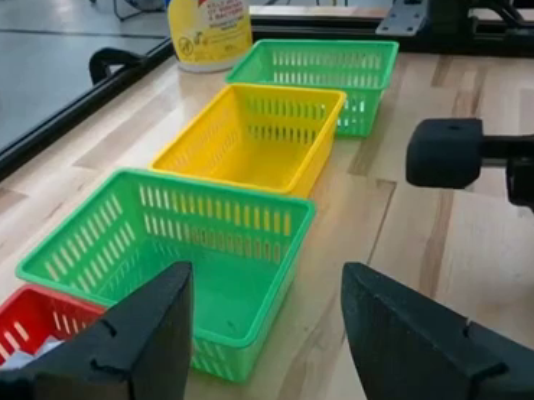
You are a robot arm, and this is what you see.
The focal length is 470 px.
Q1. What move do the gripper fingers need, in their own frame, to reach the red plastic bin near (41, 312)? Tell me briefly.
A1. The red plastic bin near (41, 312) is 11.5 centimeters left, 9.4 centimeters down and 12.8 centimeters forward.

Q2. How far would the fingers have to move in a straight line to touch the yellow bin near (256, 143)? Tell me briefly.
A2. 35.0 centimeters.

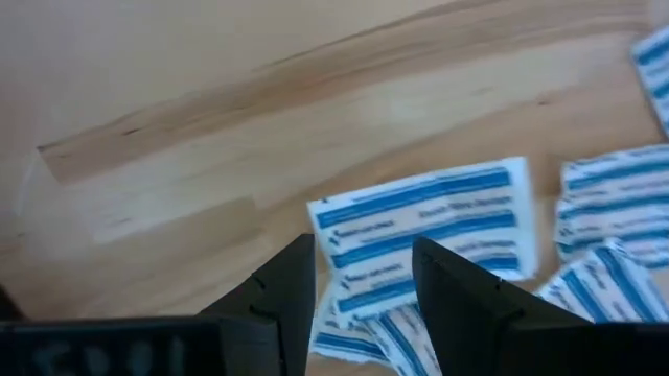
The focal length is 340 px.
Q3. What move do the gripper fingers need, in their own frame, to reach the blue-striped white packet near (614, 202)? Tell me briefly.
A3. The blue-striped white packet near (614, 202) is 10.9 centimeters right, 0.2 centimeters up and 3.8 centimeters forward.

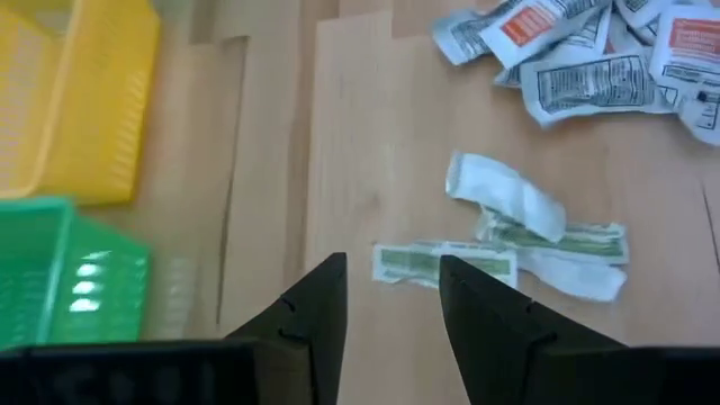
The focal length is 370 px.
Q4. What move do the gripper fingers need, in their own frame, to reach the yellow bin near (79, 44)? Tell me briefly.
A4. The yellow bin near (79, 44) is 14.5 centimeters left, 6.9 centimeters up and 8.9 centimeters forward.

